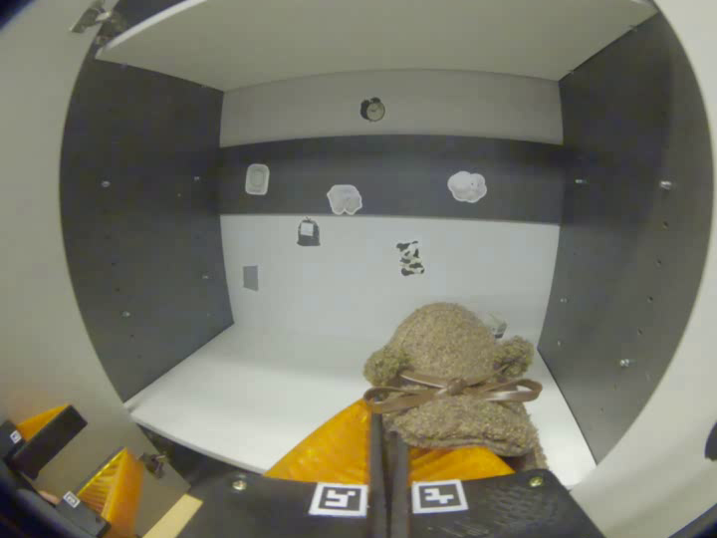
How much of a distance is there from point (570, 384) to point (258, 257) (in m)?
0.463

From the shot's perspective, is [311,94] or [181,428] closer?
[181,428]

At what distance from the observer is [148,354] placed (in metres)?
0.326

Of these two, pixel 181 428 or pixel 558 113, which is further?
pixel 558 113

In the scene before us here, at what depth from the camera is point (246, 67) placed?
1.038 feet

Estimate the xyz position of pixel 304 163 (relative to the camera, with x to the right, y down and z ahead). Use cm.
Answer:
(-7.6, -16.2, 41.0)

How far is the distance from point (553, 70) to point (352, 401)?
0.510 m

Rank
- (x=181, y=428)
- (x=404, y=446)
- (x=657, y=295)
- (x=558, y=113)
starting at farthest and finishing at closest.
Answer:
(x=558, y=113) → (x=181, y=428) → (x=657, y=295) → (x=404, y=446)

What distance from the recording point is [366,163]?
0.392 meters

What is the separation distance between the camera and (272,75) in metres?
0.356

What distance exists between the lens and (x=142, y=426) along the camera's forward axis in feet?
0.874

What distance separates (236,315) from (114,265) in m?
0.267

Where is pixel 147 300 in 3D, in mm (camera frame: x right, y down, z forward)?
(-259, 44, 328)

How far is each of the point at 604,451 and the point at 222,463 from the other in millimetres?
361

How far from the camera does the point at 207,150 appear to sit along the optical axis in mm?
404

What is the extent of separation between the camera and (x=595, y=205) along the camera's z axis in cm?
25.3

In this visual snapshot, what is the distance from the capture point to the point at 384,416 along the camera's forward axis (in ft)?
0.372

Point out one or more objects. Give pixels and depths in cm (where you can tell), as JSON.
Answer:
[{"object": "fuzzy brown shoe", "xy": [450, 375]}, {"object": "white shelf", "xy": [264, 391], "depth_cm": 34.3}, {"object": "open shoe cabinet", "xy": [142, 224], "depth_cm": 31.2}]
